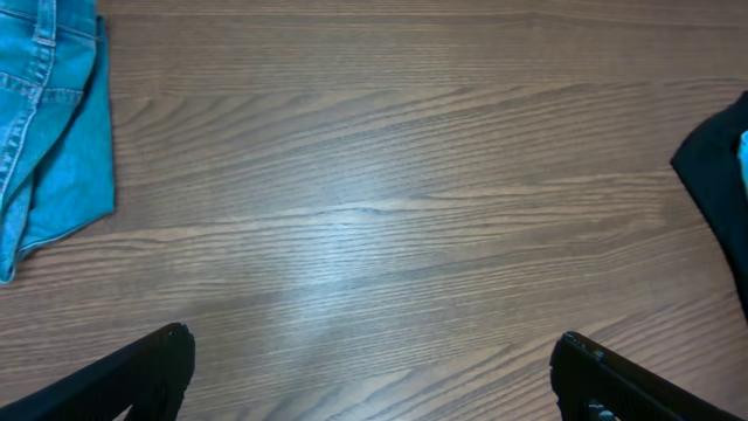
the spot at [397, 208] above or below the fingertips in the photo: above
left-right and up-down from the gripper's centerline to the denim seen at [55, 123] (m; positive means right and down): (-0.252, -0.004)
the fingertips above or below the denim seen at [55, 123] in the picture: below
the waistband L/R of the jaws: left
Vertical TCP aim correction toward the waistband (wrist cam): up
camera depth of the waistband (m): 0.304
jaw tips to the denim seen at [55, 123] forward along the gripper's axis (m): 0.224
